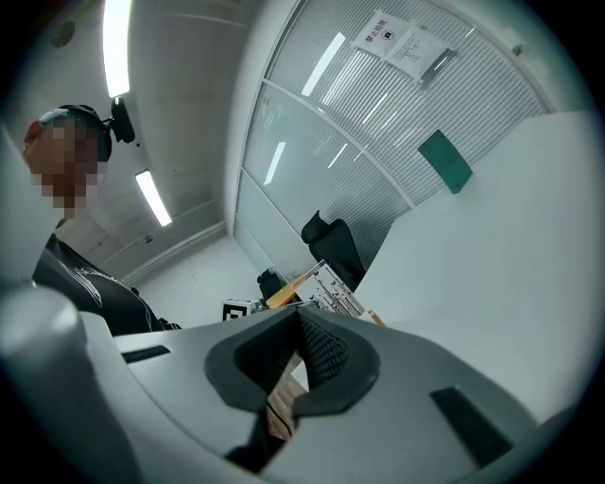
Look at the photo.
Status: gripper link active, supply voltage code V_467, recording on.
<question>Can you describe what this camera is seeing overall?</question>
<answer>This is a wide, fisheye view of an indoor room with a pale ceiling, strip lights and a ribbed glass partition. A gripper with dark, textured fingers fills the bottom, and a person with a blurred face and dark clothing is at the left. Dark chairs and a white surface with a green rectangular item on it are also in view.</answer>
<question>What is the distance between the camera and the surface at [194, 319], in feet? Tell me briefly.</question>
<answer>8.3 feet, roughly.</answer>
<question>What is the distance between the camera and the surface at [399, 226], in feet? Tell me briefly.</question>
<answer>Looks like 2.3 feet.</answer>
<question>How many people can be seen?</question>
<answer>One person</answer>
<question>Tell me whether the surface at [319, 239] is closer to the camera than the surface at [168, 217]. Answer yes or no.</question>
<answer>Yes</answer>
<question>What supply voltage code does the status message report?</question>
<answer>The status message reports the supply voltage code as V_467.</answer>
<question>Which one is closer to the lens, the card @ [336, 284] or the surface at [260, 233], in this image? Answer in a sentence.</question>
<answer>The card @ [336, 284] is closer.</answer>
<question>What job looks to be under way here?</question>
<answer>Unclear; the gripper seems to hold nothing</answer>
